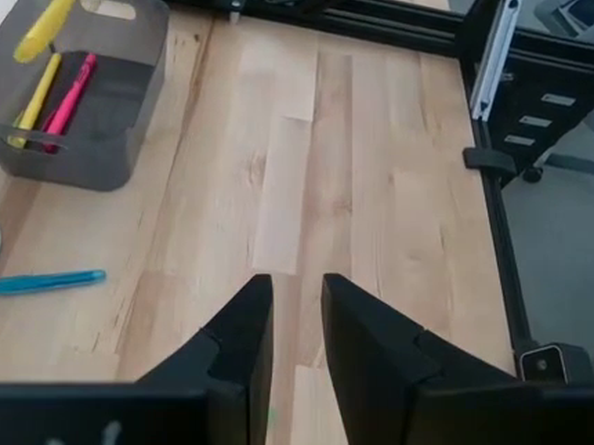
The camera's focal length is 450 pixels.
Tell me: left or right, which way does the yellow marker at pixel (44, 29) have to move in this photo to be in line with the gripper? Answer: right
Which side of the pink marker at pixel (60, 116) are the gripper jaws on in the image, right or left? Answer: right
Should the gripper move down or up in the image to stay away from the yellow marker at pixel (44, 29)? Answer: down
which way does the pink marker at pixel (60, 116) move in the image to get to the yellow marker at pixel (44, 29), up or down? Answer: up
